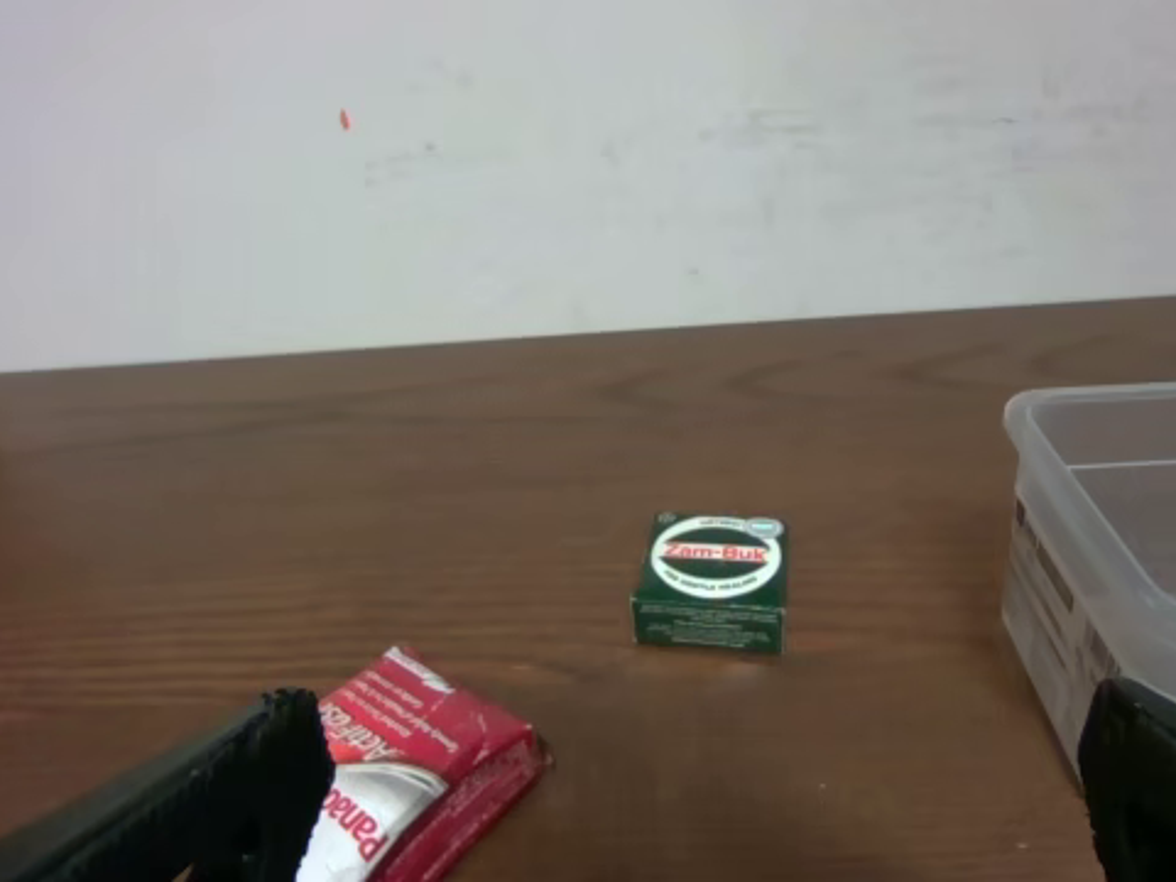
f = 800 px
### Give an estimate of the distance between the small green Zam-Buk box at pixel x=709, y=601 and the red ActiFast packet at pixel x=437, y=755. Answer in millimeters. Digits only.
118

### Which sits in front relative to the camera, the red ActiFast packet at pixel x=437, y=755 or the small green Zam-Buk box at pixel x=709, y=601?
red ActiFast packet

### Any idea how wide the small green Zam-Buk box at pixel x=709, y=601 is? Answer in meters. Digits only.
0.059

